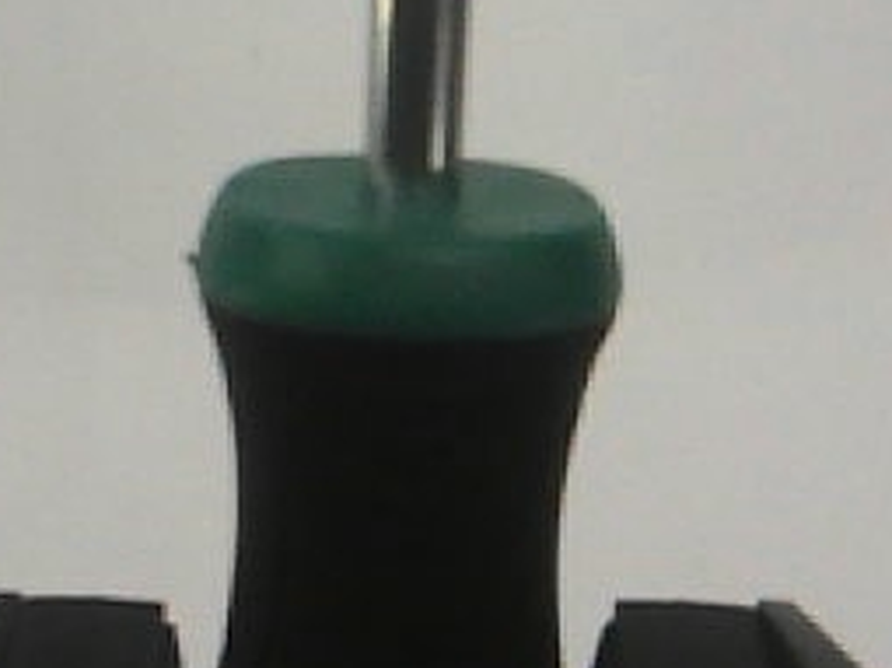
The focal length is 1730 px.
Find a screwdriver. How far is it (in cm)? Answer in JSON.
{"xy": [411, 299], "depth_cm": 9.3}
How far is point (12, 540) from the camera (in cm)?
24.5
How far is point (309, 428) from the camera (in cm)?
9.6
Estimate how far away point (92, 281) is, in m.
0.243
